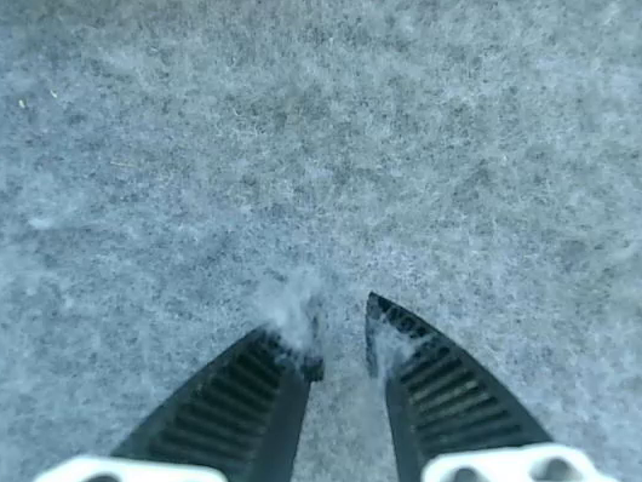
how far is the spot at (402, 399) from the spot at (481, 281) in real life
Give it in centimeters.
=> Around 4.2 cm, point to point.
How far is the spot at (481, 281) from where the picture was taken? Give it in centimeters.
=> The camera is 13.1 cm from the spot at (481, 281).
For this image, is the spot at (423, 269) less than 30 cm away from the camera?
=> yes
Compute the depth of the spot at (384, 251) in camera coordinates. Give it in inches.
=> Approximately 5.2 in.
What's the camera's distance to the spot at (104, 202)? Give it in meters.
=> Roughly 0.138 m from the viewpoint.
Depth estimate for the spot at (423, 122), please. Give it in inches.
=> 5.2 in from the camera.
